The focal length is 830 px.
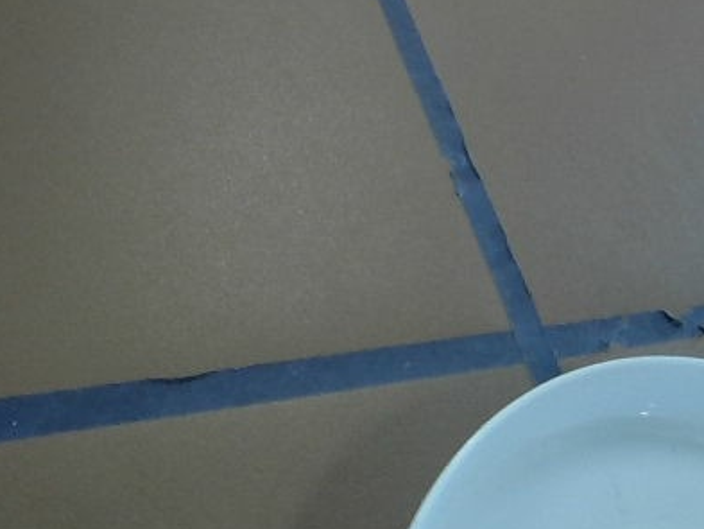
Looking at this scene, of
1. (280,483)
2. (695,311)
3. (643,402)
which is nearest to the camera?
(280,483)

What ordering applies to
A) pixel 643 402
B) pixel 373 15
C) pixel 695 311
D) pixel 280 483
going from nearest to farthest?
pixel 280 483, pixel 643 402, pixel 695 311, pixel 373 15

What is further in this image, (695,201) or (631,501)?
(695,201)

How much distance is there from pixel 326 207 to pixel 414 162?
3.5 centimetres

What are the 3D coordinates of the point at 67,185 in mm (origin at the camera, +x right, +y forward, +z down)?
(-72, 208, -20)

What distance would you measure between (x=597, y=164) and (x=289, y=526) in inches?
6.22

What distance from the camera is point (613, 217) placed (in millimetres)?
263

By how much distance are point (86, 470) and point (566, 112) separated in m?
0.19

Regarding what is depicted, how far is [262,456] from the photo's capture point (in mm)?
187

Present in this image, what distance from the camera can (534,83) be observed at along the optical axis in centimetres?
28.4

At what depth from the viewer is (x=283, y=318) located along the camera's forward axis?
208 millimetres

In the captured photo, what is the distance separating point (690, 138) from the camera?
0.29 meters

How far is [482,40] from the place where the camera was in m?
0.29

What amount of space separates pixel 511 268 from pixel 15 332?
13.4cm

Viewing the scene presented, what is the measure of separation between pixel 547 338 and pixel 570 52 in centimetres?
11.7

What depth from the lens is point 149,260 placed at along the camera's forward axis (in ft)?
0.67

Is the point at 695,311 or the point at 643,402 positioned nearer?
the point at 643,402

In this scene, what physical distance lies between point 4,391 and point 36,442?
0.01m

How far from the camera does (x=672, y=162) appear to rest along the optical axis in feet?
0.93

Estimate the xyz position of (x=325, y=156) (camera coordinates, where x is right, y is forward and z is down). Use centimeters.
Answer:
(-0.8, 23.9, -3.0)

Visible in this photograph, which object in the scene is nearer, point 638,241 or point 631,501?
point 631,501

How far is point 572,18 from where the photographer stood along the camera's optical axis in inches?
12.15

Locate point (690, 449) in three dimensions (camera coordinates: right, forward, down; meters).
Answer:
(0.086, 0.215, 0.047)
